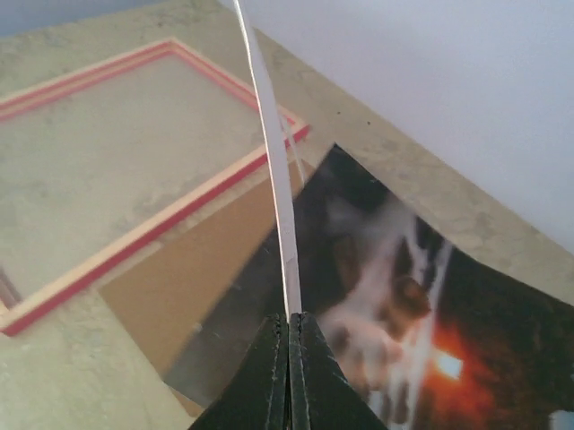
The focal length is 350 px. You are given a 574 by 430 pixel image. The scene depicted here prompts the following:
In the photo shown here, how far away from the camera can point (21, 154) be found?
18.33 inches

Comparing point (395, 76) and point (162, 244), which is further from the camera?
point (395, 76)

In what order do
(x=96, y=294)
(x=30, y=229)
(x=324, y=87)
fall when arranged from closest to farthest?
(x=96, y=294), (x=30, y=229), (x=324, y=87)

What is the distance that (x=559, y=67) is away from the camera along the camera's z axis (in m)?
0.37

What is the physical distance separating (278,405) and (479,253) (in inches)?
17.61

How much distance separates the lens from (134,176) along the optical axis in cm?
45.9

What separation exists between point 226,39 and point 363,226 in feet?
1.66

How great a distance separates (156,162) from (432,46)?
40.1 centimetres

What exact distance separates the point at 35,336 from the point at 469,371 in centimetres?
41.5

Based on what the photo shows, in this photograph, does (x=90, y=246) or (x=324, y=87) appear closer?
(x=90, y=246)

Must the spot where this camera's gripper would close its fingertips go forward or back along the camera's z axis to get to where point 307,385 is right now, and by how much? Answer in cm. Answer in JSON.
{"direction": "back", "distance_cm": 3.3}

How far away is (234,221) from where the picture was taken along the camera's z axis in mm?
428

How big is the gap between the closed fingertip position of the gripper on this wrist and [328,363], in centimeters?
2.9

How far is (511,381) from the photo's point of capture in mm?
341

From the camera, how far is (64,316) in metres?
0.34

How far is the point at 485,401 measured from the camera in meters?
0.32

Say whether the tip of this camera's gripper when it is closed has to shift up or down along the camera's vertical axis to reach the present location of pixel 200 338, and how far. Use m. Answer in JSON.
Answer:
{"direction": "down", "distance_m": 0.089}

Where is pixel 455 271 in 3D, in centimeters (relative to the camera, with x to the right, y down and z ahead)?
(19.0, 6.6, 39.5)

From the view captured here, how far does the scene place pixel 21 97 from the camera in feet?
1.70

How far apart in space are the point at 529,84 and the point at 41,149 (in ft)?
2.04

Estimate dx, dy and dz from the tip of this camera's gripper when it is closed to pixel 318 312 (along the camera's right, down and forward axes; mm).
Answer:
(29, 60, 236)

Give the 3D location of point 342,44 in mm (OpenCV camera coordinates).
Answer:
(90, -277, 573)

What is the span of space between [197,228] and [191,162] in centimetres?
11.3

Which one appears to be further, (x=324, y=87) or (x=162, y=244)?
(x=324, y=87)

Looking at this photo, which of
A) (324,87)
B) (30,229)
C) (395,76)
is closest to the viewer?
(30,229)

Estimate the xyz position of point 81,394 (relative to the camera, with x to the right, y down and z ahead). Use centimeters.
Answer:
(-18.2, 16.0, 30.6)

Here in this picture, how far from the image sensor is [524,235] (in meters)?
0.46
